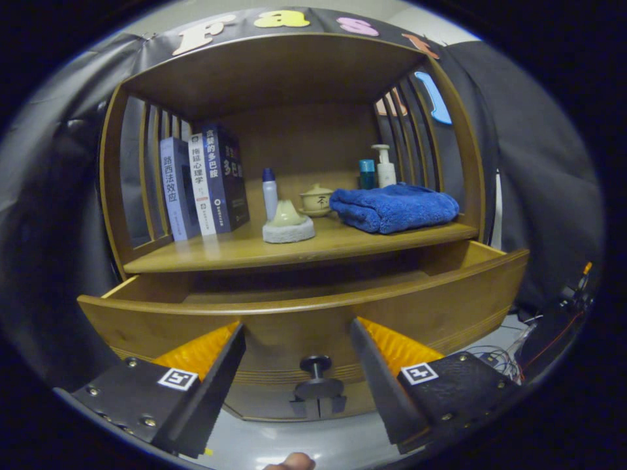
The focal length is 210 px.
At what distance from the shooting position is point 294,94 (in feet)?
1.423

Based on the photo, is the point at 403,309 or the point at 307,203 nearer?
the point at 403,309

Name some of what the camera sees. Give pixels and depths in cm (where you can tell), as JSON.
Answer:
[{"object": "small dark knob", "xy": [316, 362], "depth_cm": 13.9}, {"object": "slim bottle", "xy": [270, 193], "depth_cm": 45.6}, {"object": "teal container", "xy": [366, 174], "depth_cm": 49.0}, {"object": "folded blue towel", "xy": [394, 206], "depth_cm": 25.8}, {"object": "person", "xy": [290, 461]}, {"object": "lidded cup", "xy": [316, 199], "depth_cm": 45.4}]

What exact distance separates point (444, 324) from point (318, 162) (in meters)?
0.519

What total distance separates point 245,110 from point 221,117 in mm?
74

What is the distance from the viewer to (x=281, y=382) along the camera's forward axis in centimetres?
14.5

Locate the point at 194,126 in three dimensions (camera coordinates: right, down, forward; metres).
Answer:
(-0.337, -0.372, 0.474)

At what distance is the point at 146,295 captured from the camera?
236mm

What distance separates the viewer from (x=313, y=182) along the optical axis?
22.07 inches

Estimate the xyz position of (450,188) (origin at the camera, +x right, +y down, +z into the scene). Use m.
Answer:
(0.503, -0.197, 0.649)

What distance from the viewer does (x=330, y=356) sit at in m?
0.146

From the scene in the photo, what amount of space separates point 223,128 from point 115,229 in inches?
13.20

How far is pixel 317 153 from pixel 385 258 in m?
0.357

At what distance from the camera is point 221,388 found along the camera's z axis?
6.9cm

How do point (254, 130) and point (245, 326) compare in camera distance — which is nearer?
point (245, 326)

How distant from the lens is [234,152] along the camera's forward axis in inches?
18.61

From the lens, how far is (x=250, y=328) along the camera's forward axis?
138 millimetres

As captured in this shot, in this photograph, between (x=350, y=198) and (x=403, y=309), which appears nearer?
(x=403, y=309)
